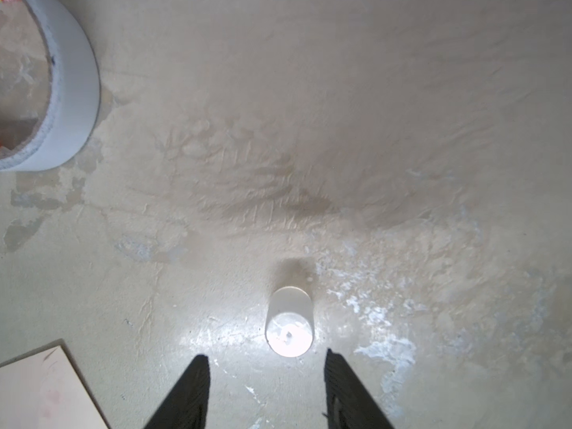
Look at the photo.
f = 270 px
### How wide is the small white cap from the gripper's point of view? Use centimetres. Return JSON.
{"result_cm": 2.4}

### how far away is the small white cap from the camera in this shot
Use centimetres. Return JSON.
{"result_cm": 13.1}

